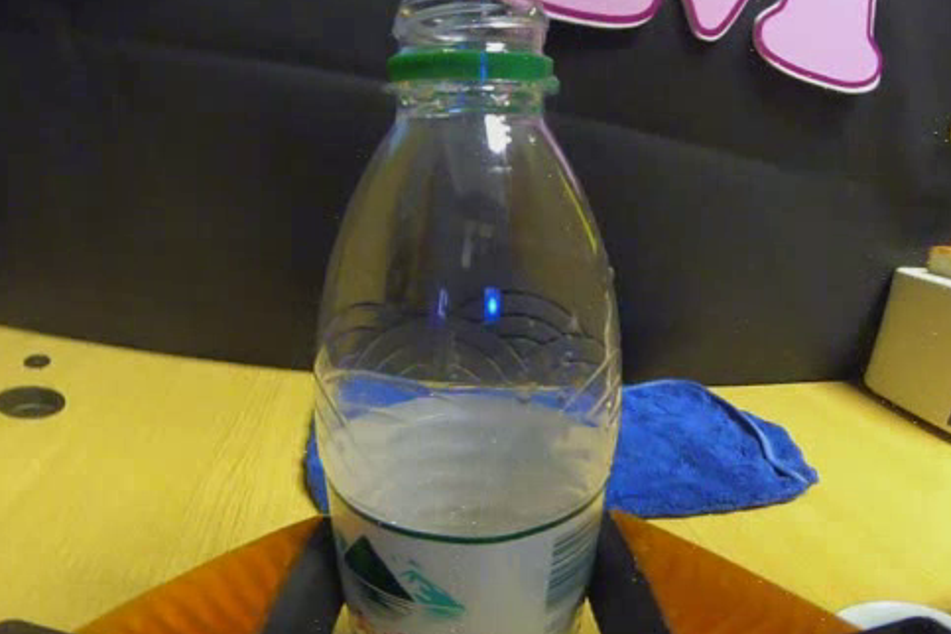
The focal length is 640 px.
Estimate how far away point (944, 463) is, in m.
0.427
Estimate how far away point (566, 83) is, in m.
0.448
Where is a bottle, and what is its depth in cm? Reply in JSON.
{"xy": [471, 396], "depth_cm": 9.9}
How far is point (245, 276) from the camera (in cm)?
47.0
